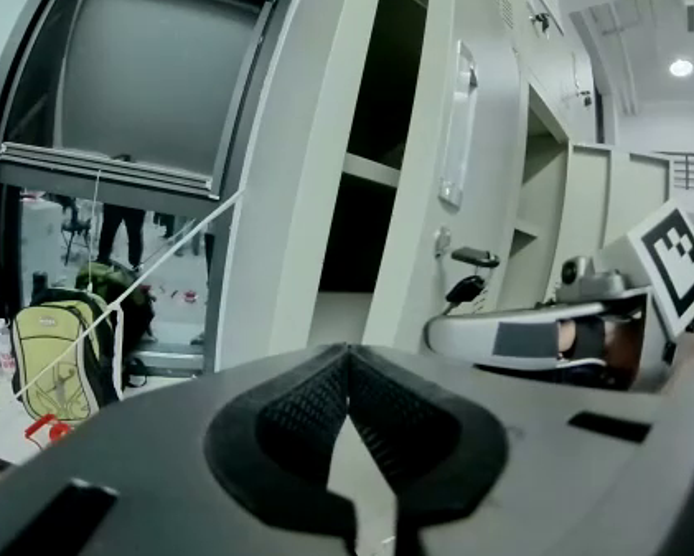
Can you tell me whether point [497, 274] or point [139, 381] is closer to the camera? The closer one is point [497, 274].
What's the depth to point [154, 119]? Point [154, 119] sits about 0.611 m away.
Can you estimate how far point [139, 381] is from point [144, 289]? roughly 0.346 m
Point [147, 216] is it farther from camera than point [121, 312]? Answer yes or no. Yes
